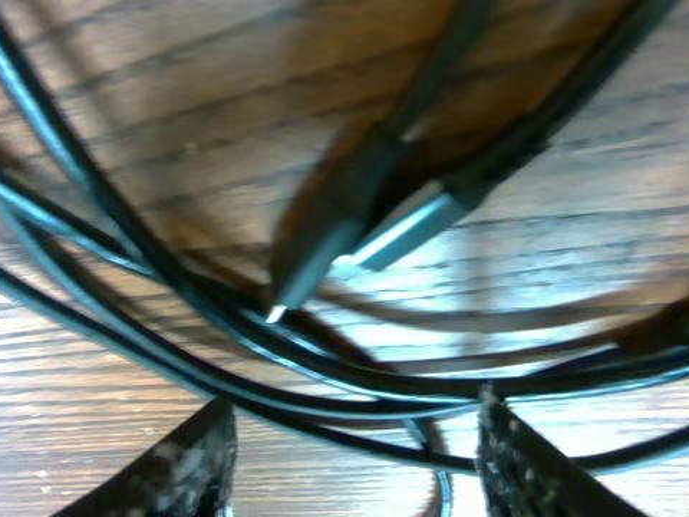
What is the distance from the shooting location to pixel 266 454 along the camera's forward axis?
136 millimetres

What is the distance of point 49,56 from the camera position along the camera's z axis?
0.073 m

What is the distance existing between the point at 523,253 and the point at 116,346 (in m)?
0.090

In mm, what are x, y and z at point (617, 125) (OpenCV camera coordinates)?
(42, -20, 70)

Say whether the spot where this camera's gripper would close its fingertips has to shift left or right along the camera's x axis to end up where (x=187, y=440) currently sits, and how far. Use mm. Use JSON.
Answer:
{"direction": "left", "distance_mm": 27}

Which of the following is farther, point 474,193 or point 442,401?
point 442,401

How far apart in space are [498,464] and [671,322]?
0.047 m

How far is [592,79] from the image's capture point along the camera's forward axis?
0.064m

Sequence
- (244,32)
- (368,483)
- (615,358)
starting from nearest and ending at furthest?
(244,32) < (615,358) < (368,483)

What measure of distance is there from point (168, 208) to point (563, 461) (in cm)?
7.8

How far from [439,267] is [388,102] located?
33 mm

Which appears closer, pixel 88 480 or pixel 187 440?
pixel 187 440

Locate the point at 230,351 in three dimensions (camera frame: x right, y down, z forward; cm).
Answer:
(-2.7, 2.2, 11.0)

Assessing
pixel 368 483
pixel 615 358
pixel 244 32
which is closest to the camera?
pixel 244 32

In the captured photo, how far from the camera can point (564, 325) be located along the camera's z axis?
0.310ft

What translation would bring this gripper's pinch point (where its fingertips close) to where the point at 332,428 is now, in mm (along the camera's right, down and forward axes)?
(-6, 11, 28)

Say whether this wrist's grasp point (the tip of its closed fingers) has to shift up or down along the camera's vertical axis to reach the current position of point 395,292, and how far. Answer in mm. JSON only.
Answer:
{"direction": "up", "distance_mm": 27}

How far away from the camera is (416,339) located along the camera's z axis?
0.101m

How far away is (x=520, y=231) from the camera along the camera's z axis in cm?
8.3

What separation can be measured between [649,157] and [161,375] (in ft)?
0.364

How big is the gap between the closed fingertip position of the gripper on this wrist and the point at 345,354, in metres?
0.017

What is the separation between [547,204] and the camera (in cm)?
7.9

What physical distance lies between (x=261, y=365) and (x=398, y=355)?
0.033 m

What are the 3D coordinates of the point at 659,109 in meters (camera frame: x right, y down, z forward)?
(0.047, -0.022, 0.068)

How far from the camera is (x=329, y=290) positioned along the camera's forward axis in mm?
96

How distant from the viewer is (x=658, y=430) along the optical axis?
11.2 centimetres

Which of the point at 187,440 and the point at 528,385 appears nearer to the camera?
the point at 187,440
